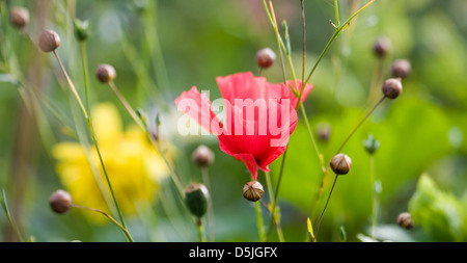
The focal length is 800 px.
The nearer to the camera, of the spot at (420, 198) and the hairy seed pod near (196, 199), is the hairy seed pod near (196, 199).
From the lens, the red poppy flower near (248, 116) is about 27.9 centimetres away.
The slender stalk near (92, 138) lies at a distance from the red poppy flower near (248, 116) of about 5.6 centimetres.
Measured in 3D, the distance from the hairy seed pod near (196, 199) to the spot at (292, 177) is 14.6 centimetres.
